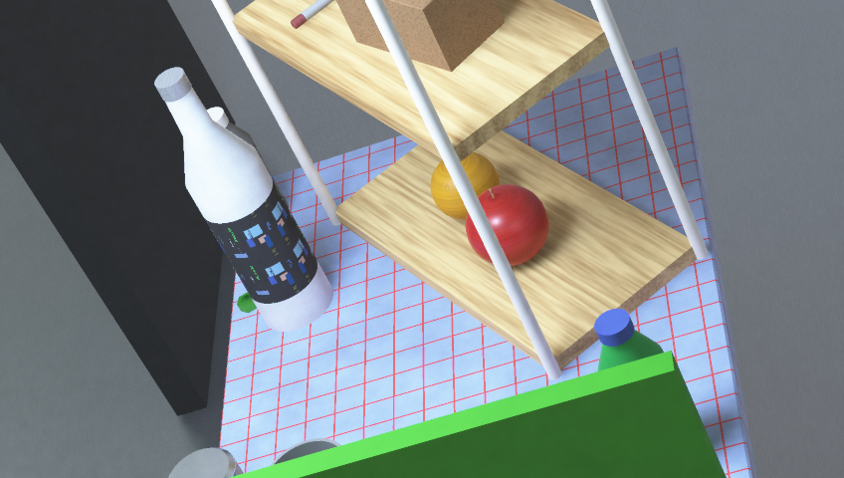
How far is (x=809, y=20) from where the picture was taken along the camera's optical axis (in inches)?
139.71

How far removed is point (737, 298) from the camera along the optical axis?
3122 millimetres

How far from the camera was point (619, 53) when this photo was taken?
6.074 ft

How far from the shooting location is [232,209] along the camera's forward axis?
2.052m

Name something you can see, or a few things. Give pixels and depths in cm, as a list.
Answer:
- bottle (246, 213): 205.8 cm

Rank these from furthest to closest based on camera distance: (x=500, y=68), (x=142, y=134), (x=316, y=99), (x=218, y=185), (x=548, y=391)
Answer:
(x=316, y=99), (x=142, y=134), (x=218, y=185), (x=500, y=68), (x=548, y=391)

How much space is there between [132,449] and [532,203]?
4.951 ft

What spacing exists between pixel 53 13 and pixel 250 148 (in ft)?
4.219

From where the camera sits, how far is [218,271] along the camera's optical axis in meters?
3.634

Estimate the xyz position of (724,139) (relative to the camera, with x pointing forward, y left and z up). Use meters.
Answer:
(3.402, -0.477, 0.156)

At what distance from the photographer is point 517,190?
204.0cm

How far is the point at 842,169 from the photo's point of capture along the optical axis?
3242 mm

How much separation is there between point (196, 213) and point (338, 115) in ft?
1.270

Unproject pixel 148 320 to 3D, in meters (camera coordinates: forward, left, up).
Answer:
(3.273, 0.415, -0.123)

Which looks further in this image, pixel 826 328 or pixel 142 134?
pixel 142 134

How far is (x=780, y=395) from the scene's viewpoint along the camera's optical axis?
294.5 centimetres

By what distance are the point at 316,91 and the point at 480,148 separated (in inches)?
68.98

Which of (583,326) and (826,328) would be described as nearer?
(583,326)
